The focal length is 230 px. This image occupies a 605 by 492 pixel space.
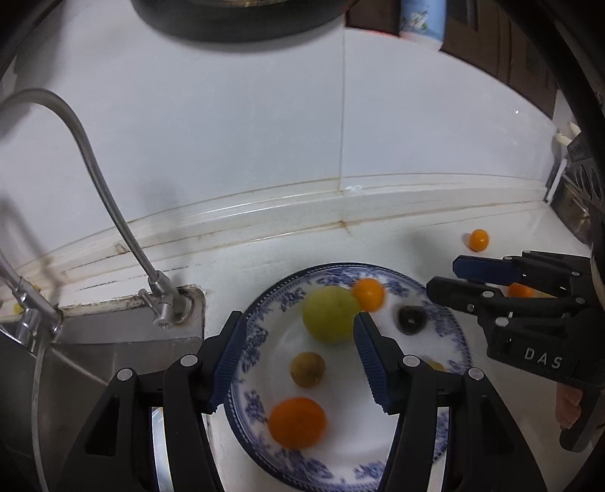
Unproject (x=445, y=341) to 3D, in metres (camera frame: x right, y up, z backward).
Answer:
(0.136, -0.079, -0.175)

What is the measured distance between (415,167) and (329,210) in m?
0.14

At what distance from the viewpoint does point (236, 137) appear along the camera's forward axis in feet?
0.68

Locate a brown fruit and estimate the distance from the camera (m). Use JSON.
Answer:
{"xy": [307, 369], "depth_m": 0.160}

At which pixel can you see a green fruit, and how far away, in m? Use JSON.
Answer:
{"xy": [329, 314], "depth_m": 0.171}

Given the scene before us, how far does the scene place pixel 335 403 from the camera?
0.510 feet

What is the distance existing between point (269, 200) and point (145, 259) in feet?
0.51

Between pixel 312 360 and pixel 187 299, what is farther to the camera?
pixel 187 299

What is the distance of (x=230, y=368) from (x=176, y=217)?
0.23 meters

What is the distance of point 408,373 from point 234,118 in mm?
241

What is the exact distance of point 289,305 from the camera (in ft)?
0.70

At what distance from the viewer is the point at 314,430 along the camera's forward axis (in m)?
0.12

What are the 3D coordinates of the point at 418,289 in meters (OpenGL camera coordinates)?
(0.121, -0.033, -0.214)

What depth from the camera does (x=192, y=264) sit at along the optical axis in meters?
0.27

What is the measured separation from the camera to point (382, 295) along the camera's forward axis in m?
0.20

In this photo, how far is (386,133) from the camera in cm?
23.6

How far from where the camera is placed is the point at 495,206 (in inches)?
13.59

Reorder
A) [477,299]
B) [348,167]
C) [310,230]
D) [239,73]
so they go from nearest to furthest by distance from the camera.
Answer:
[477,299] < [239,73] < [348,167] < [310,230]

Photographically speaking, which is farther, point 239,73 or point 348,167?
point 348,167
